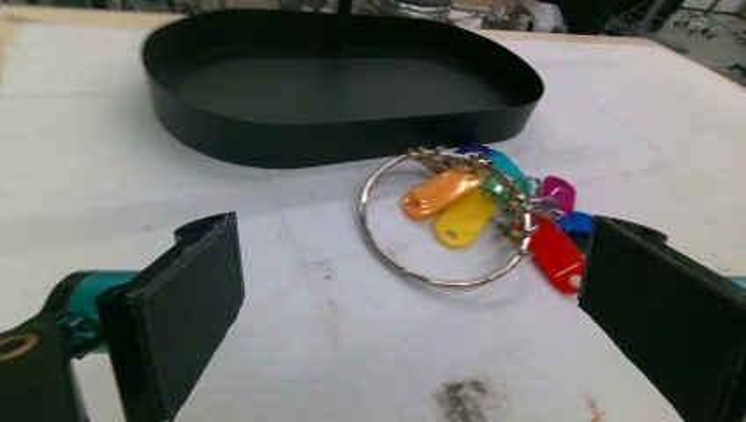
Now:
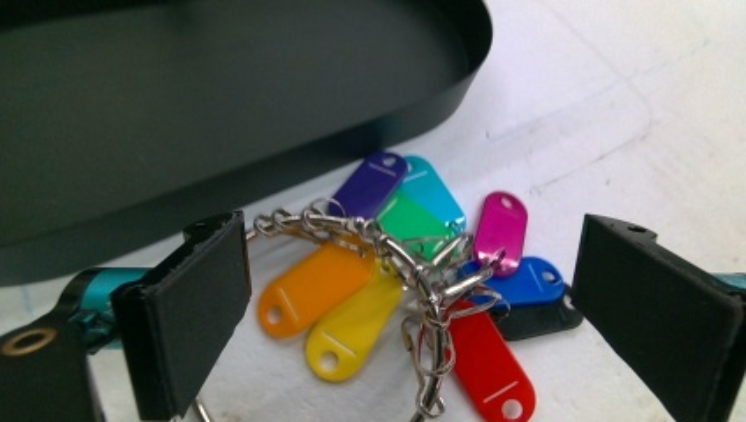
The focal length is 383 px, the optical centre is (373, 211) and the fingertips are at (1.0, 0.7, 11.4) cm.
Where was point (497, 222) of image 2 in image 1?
[555, 188]
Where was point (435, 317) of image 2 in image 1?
[523, 206]
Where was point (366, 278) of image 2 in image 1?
[474, 191]
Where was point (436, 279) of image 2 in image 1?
[523, 191]
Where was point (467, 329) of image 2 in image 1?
[542, 230]
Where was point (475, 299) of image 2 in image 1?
[548, 213]
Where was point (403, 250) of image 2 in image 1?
[499, 176]
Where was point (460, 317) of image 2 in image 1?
[538, 216]
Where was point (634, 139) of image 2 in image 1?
[651, 168]
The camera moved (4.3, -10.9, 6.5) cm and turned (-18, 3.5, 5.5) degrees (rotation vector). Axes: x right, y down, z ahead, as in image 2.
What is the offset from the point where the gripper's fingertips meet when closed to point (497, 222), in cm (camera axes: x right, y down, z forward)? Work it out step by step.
In image 1: (555, 188)
Lens distortion: small
Without the rotation = (555, 188) rotated by (18, -3.5, -5.5) degrees = (531, 45)
Disparity in y = 45 - 222 = -177 px
Pixels from centre = 45 - 211 = -166 px
Depth = (focal length × move down - pixels from centre × move ahead) / disparity = (383 × (-10.9) - (-166) × 6.5) / (-177) = (-4174.7 - (-1079)) / (-177) = -3095.7 / (-177) = 17.5 cm
Right of the camera = (x - centre x) × depth / focal length = (497 - 373) × 17.5 / 383 = 5.7 cm
Down from the camera = (y - centre y) × depth / focal length = (222 - 211) × 17.5 / 383 = 0.5 cm
From the fingertips = (right, down, depth) - fingertips = (5.7, 0.5, 17.5) - (1.0, 0.7, 11.4) = (4.7, -0.2, 6.1) cm
Between the fingers? no
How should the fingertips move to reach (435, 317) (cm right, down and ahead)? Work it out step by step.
In image 1: (523, 206)
Lens distortion: small
Without the rotation = (523, 206) rotated by (18, -3.5, -5.5) degrees = (498, 68)
Disparity in y = 68 - 317 = -249 px
Pixels from centre = 68 - 211 = -143 px
Depth = (focal length × move down - pixels from centre × move ahead) / disparity = (383 × (-10.9) - (-143) × 6.5) / (-249) = (-4174.7 - (-929.5)) / (-249) = -3245.2 / (-249) = 13.0 cm
Right of the camera = (x - centre x) × depth / focal length = (435 - 373) × 13.0 / 383 = 2.1 cm
Down from the camera = (y - centre y) × depth / focal length = (317 - 211) × 13.0 / 383 = 3.6 cm
From the fingertips = (right, down, depth) - fingertips = (2.1, 3.6, 13.0) - (1.0, 0.7, 11.4) = (1.1, 2.9, 1.6) cm
Between the fingers? no
